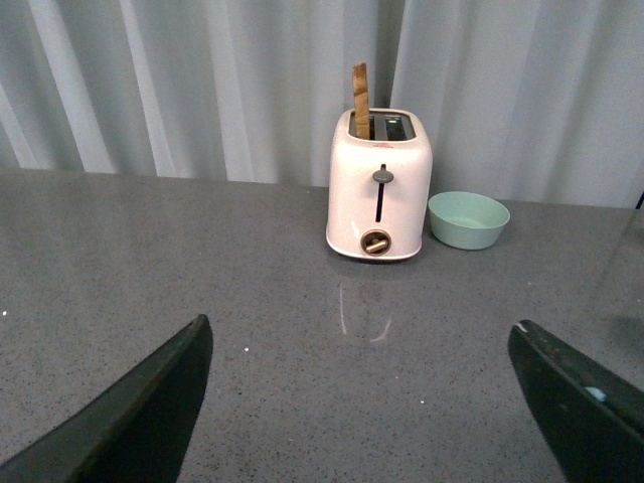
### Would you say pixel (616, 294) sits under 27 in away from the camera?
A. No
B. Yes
B

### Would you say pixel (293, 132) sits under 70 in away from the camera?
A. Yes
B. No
A

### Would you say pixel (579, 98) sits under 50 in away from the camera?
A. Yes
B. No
A

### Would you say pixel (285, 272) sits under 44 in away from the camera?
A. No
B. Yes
B

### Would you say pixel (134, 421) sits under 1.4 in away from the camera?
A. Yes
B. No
B

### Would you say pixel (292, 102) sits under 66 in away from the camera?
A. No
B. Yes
B

